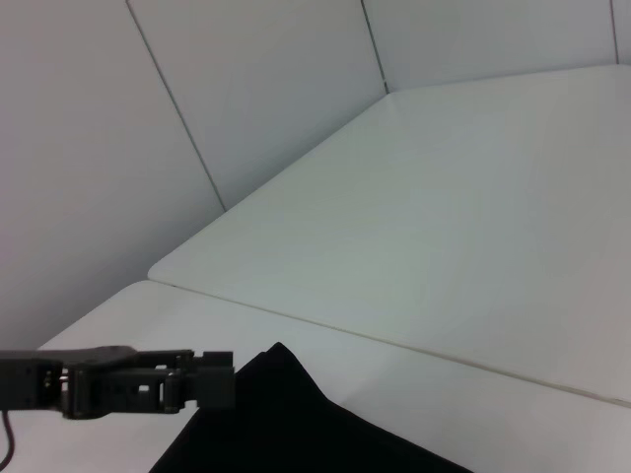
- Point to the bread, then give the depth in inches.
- Bread not visible.
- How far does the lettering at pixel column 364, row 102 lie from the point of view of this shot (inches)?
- Not in the image.
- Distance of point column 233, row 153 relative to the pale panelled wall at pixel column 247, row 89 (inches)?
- 3.8 in.
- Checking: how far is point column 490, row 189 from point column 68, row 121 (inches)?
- 20.1 in.
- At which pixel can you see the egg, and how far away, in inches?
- Egg not visible.
